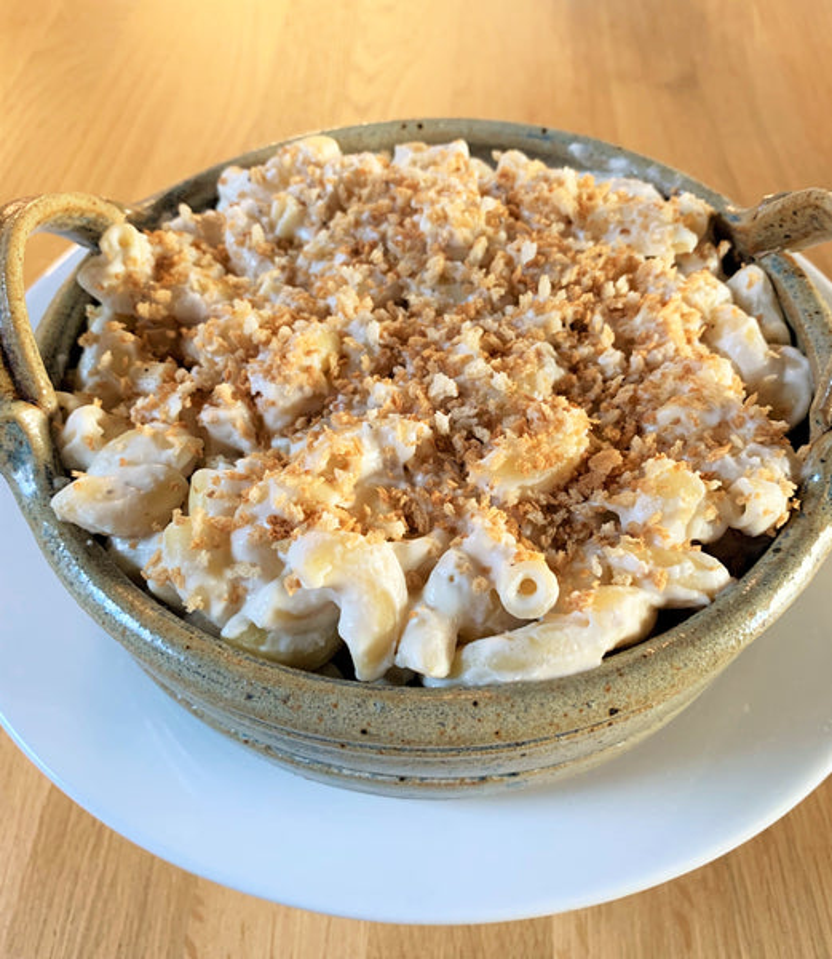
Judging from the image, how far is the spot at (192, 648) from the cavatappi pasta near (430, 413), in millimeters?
About 62 millimeters.
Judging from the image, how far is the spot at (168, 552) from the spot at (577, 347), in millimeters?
About 90 millimeters.
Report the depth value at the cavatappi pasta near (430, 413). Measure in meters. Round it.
About 0.25 meters.
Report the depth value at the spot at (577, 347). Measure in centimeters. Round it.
About 27 centimeters.
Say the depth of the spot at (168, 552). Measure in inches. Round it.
About 9 inches.
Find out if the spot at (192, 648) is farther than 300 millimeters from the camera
No.
